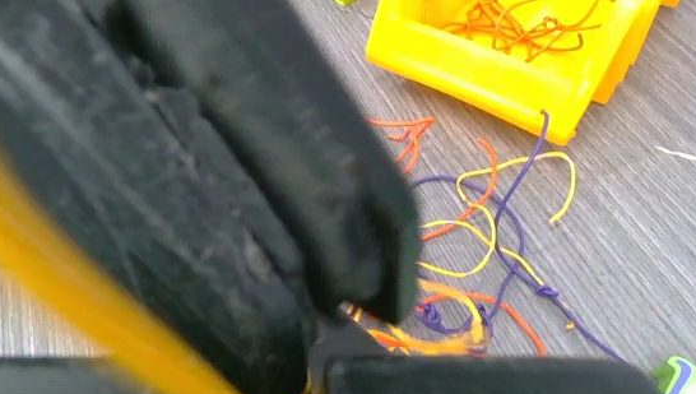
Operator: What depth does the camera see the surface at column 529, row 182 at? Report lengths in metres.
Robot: approx. 0.292 meters
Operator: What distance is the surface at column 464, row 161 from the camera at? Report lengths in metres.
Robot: approx. 0.304 meters
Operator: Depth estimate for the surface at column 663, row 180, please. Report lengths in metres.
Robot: approx. 0.286 meters
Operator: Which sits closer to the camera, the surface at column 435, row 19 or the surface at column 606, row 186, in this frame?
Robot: the surface at column 606, row 186
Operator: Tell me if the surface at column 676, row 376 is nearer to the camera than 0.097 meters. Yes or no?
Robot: no
